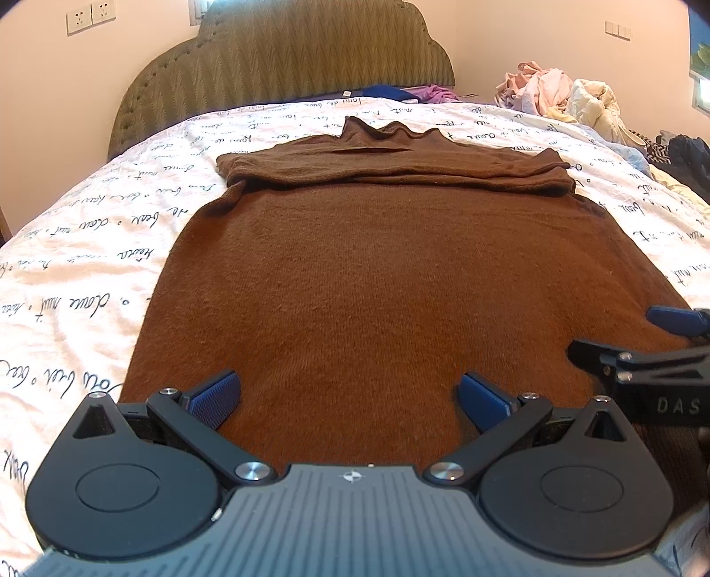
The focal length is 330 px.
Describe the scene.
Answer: A brown knitted garment is laid out on a bed with white bedding covered in dark handwriting-style print. Behind it are a padded headboard and some heaped clothes or cloths near pale walls. Dark gripper parts with blue pads are visible in the foreground.
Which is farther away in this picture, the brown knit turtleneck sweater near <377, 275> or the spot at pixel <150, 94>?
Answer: spot at pixel <150, 94>
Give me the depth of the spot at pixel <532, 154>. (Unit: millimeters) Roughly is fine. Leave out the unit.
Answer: 413
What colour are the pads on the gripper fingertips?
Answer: The pads on the gripper fingertips are blue.
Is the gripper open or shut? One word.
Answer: Open
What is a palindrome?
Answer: A palindrome is a word or phrase that reads the same forwards and backwards, such as "level".
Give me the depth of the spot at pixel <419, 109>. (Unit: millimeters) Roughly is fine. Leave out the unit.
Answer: 564
